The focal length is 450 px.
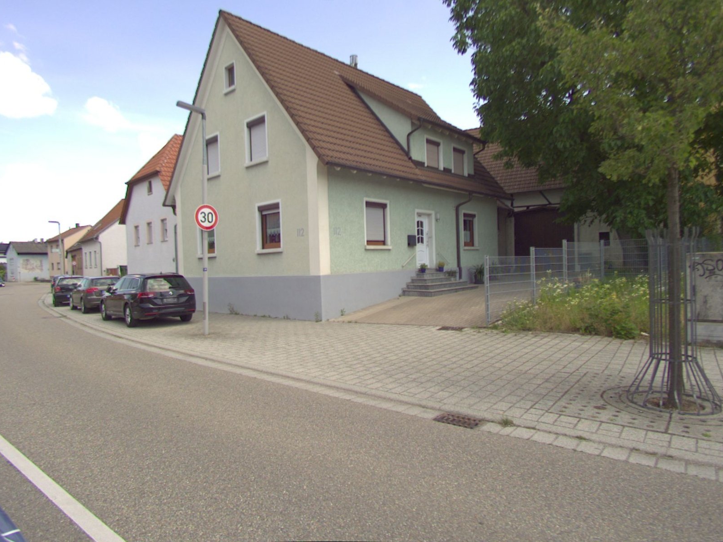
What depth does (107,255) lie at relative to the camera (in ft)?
137

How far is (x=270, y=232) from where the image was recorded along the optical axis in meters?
14.2

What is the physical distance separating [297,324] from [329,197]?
11.9 ft

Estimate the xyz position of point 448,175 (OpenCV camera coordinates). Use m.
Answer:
(3.26, -3.49, 17.25)

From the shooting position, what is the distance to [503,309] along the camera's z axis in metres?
11.6

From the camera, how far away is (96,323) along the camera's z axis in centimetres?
1317

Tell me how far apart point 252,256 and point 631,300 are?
33.8 ft

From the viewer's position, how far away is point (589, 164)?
17935 millimetres

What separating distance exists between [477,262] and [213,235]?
1084 centimetres

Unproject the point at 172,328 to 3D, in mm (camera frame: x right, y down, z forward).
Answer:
(-4973, 1477, 11552)

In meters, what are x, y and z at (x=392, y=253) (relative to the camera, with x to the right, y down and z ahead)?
(0.99, -0.55, 14.87)

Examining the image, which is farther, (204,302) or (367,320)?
(204,302)

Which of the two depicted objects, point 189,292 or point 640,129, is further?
point 189,292

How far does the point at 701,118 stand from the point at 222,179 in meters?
13.8

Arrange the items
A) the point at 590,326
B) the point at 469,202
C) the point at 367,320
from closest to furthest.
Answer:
the point at 590,326 → the point at 367,320 → the point at 469,202

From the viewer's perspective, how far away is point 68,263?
2765 inches

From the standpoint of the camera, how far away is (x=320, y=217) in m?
12.4

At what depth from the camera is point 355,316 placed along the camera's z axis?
495 inches

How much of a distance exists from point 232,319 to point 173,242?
10294 millimetres

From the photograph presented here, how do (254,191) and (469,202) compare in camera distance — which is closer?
(254,191)

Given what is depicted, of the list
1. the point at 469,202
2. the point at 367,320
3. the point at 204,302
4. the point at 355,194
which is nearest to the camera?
the point at 367,320

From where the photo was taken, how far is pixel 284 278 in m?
13.3

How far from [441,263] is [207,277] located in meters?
8.57
